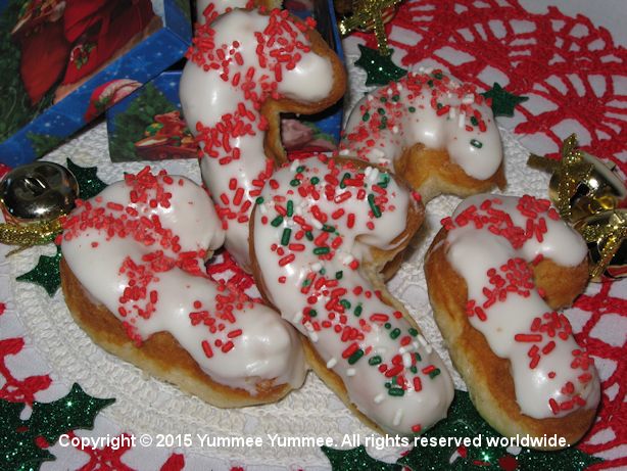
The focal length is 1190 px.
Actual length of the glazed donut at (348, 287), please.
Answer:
0.109 metres
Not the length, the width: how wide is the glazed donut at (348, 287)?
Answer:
0.062 metres
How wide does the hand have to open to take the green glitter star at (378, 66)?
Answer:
0.022 metres
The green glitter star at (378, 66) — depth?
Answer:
0.565 metres
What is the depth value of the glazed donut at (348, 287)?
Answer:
0.436 metres
